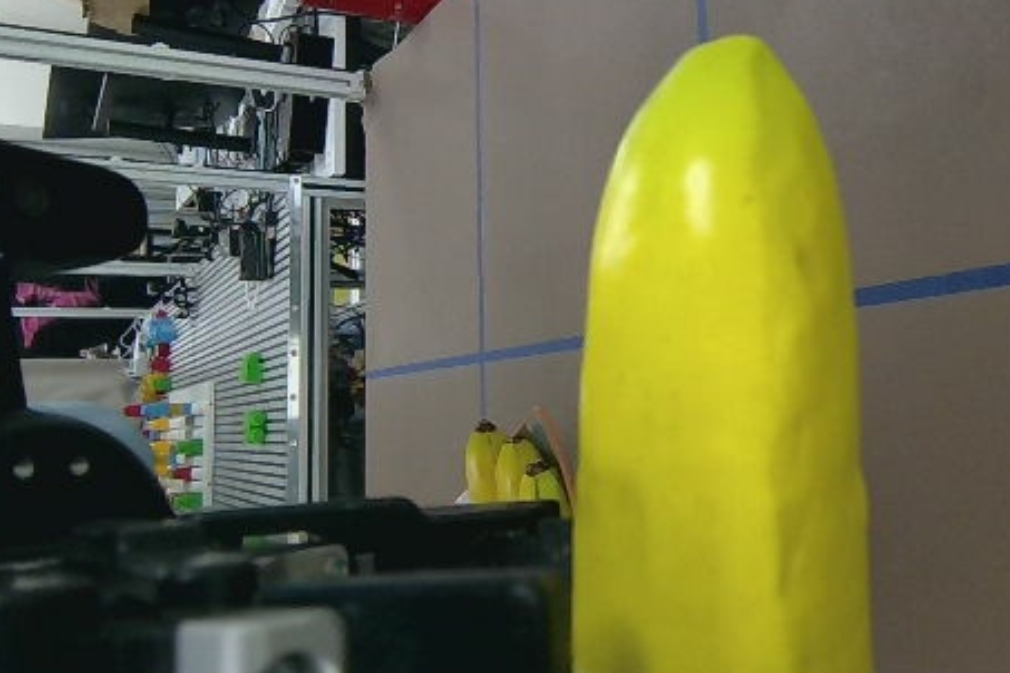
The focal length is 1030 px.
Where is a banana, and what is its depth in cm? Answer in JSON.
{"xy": [721, 651], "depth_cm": 12.1}
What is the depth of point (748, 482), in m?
0.124
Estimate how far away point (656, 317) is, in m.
0.132
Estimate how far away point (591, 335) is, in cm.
14.0
